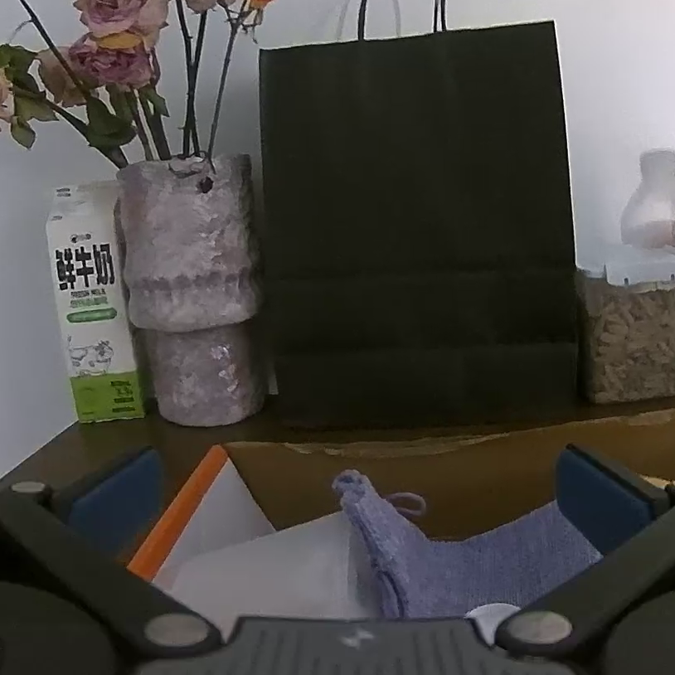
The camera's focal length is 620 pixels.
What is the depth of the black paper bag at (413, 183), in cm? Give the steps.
Actual span ~ 24.7 cm
Edge pixels: (265, 188), (568, 178)
Apparent span = sqrt((568 - 265)**2 + (188 - 178)**2) = 303 px
Depth = focal length * actual span / apparent span = 620 * 24.7 / 303 = 50.5 cm
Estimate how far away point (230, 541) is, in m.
0.284
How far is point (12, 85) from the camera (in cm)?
46.6
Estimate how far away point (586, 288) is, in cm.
49.4
